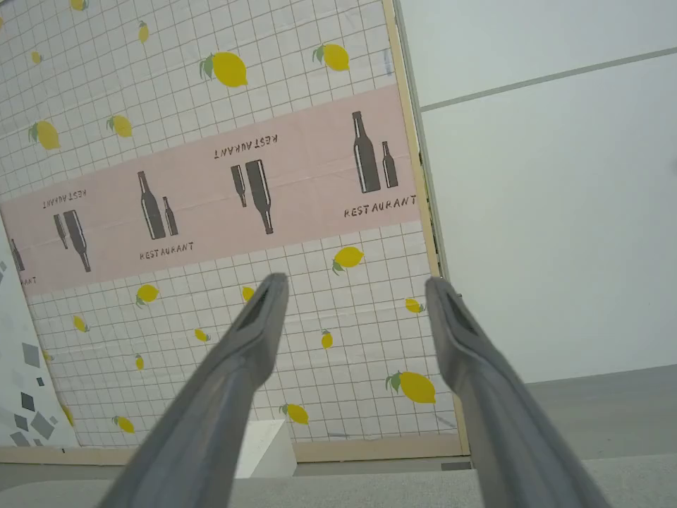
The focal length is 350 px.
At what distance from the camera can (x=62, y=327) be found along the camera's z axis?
1088 mm

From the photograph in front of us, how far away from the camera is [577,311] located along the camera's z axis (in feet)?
3.008

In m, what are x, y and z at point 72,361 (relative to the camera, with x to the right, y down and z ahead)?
(-0.853, 0.345, 1.105)

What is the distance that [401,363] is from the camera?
2.814 ft

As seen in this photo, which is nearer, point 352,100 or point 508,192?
point 352,100

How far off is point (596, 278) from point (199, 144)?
1.093 metres

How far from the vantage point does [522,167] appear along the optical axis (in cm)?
89.1

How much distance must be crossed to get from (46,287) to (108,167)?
0.457 metres

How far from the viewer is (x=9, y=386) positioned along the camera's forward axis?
47.14 inches

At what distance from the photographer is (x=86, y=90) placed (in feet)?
3.054

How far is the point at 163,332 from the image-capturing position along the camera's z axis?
100.4 centimetres

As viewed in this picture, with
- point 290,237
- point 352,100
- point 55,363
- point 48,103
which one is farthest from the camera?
point 55,363

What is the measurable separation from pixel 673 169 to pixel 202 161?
1.182m

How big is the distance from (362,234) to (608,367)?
77.7cm

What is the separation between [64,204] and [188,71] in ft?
1.800

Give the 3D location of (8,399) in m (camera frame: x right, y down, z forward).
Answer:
(-1.185, 0.523, 1.213)

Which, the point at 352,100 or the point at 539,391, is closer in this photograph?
the point at 352,100

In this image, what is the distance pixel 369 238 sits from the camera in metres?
0.831

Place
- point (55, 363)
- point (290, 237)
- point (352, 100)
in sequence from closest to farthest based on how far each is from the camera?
point (352, 100)
point (290, 237)
point (55, 363)

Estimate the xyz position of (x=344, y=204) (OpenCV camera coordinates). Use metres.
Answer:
(0.016, -0.118, 0.833)

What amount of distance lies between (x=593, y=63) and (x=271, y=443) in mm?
1231

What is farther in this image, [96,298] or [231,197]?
[96,298]

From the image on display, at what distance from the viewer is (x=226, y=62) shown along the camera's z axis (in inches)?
32.99
